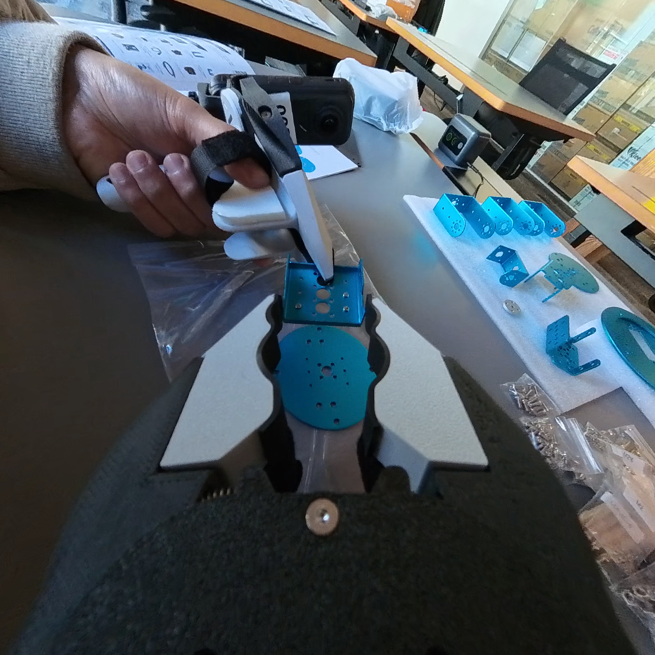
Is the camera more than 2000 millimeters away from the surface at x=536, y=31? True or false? true
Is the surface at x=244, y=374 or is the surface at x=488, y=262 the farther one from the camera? the surface at x=488, y=262
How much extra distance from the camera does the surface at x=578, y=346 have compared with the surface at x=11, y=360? 158 millimeters
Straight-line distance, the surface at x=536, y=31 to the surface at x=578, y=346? 5281 millimeters
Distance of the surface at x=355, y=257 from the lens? 274 millimeters
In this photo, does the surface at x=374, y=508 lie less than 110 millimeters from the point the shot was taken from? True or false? true
